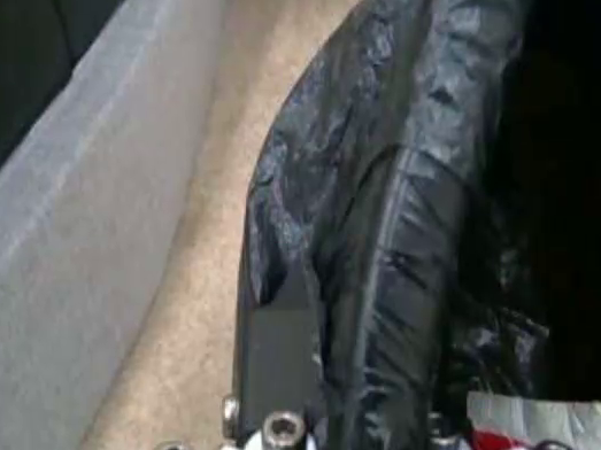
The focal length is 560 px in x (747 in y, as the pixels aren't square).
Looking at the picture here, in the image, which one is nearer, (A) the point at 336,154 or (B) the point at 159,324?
(A) the point at 336,154

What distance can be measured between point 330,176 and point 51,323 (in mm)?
333

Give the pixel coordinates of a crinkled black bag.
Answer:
(400, 173)

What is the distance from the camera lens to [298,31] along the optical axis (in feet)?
2.84

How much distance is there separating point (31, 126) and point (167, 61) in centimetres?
17.5

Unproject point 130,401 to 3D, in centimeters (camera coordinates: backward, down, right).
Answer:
(-48.0, 11.6, -15.0)

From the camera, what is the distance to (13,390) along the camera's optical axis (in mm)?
361

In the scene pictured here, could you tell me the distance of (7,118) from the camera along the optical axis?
0.38m

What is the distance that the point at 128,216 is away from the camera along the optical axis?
0.49m

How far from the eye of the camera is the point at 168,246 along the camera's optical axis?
57.3 centimetres

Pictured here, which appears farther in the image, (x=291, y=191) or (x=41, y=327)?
(x=41, y=327)

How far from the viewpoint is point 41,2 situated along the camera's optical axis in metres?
0.41

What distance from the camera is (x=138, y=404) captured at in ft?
1.57

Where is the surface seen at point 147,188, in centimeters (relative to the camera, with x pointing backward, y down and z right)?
(-52.0, -2.5, -14.2)

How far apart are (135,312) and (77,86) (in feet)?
0.52

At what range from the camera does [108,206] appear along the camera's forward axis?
455 mm

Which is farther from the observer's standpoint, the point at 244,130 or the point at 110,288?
the point at 244,130

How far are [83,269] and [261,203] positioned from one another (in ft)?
1.09
